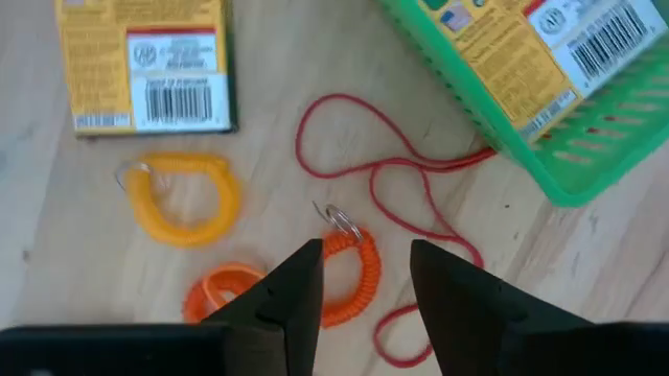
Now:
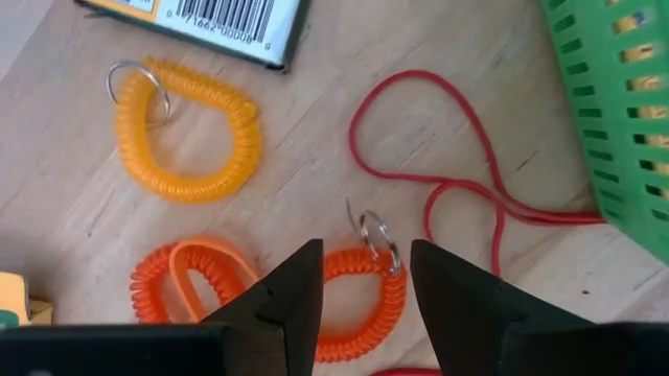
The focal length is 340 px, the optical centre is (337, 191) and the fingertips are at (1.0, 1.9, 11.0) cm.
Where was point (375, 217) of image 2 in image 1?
[334, 207]
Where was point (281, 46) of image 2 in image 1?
[226, 115]
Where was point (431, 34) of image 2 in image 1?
[326, 68]
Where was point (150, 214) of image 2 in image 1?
[179, 262]
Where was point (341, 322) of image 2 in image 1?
[338, 289]
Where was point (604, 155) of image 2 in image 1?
[471, 110]
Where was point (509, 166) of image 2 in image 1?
[417, 137]
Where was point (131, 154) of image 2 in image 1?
[150, 225]
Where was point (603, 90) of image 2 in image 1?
[446, 71]
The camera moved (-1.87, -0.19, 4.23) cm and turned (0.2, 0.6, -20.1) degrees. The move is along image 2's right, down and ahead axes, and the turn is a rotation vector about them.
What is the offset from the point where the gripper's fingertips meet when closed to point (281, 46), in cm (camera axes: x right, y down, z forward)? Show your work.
Match in image 1: (226, 115)
Lens distortion: small
Corrected for the turn = (226, 115) rotated by (-0.2, -0.6, 20.1) degrees = (255, 82)
Parallax in y = 82 − 46 = 36 px
Pixels from centre = 82 − 191 = -109 px
Depth = (focal length × move down − pixels from centre × move ahead) / parallax = (340 × (-0.19) − (-109) × 4.23) / 36 = (-64.6 − (-461.07)) / 36 = 396.47 / 36 = 11.0 cm
Right of the camera = (x − centre x) × depth / focal length = (281 − 337) × 11.0 / 340 = -1.8 cm
Down from the camera = (y − centre y) × depth / focal length = (46 − 191) × 11.0 / 340 = -4.7 cm
Offset = (right, down, depth) − fingertips = (-1.8, -4.7, 11.0) − (1.0, 1.9, 11.0) = (-2.8, -6.6, 0.0) cm
Would the fingertips close on that exact spot? no
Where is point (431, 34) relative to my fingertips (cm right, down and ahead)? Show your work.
Match in image 1: (326, 68)
Lens distortion: small
Corrected for the turn = (326, 68) rotated by (-0.2, -0.6, 20.1) degrees = (365, 72)
Parallax in x = 365 − 431 = -66 px
Pixels from centre = 365 − 337 = 28 px
Depth = (focal length × move right − pixels from centre × move ahead) / parallax = (340 × (-1.87) − 28 × 4.23) / (-66) = (-635.8 − 118.44) / (-66) = -754.24 / (-66) = 11.4 cm
Right of the camera = (x − centre x) × depth / focal length = (431 − 337) × 11.4 / 340 = 3.2 cm
Down from the camera = (y − centre y) × depth / focal length = (34 − 191) × 11.4 / 340 = -5.3 cm
Offset = (right, down, depth) − fingertips = (3.2, -5.3, 11.4) − (1.0, 1.9, 11.0) = (2.2, -7.2, 0.4) cm
Would the fingertips close on that exact spot? no
